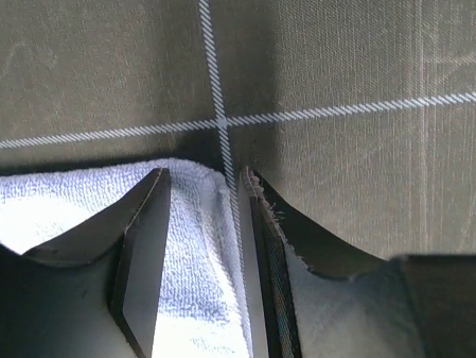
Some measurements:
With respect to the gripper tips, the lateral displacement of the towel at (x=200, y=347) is 0.1 cm left.
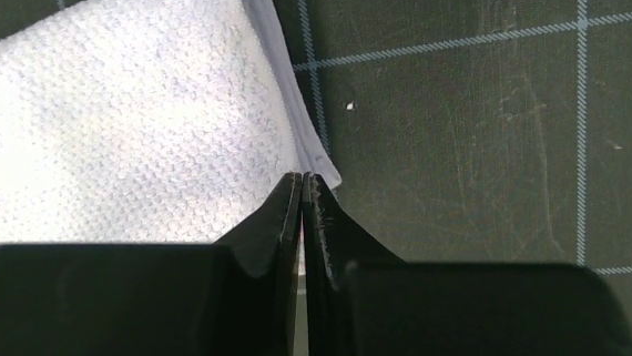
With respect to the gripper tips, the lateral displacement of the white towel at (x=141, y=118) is 6.8 cm left.
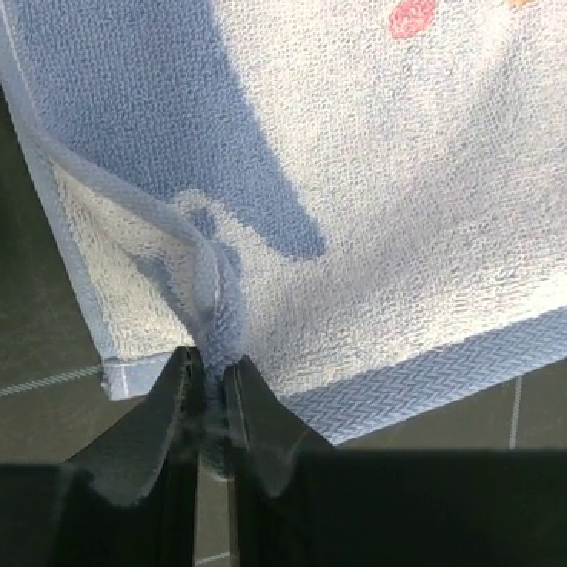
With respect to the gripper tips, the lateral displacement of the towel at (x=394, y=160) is 5.5 cm right.
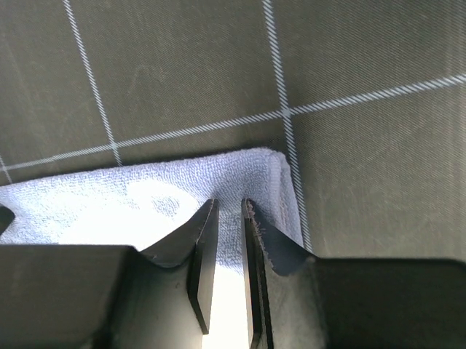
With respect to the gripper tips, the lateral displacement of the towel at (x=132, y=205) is 6.0 cm left.
